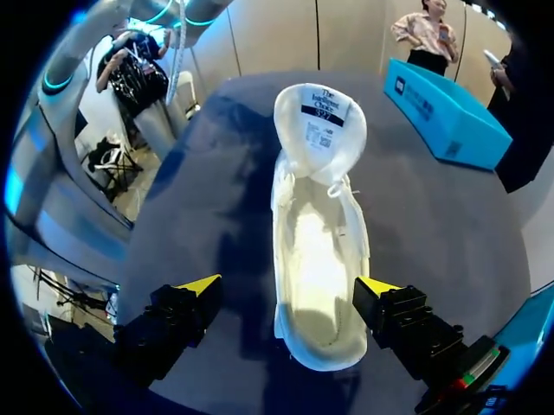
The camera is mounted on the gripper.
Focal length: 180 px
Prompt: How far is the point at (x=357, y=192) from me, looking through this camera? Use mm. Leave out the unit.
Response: 267

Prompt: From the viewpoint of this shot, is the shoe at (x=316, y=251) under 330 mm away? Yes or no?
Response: Yes.

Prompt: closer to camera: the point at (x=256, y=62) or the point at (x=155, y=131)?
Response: point at (x=155, y=131)

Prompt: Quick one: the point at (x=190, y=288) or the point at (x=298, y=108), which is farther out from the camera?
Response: point at (x=298, y=108)

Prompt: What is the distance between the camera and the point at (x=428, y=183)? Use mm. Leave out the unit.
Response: 266

